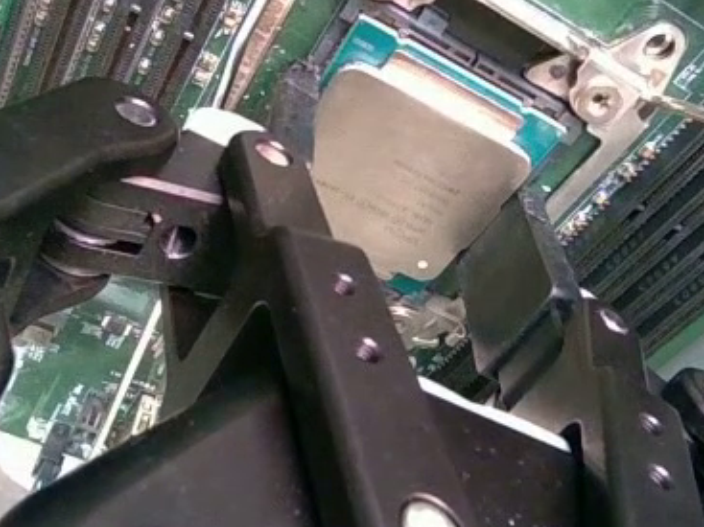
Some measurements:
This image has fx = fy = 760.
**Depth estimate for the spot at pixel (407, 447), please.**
Somewhere near 0.070 m.

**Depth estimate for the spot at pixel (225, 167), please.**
Somewhere near 0.110 m.

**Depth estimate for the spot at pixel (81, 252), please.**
Somewhere near 0.102 m.

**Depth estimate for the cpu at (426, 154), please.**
Somewhere near 0.143 m.

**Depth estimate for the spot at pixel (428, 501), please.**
Somewhere near 0.066 m.

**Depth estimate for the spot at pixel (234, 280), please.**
Somewhere near 0.098 m.

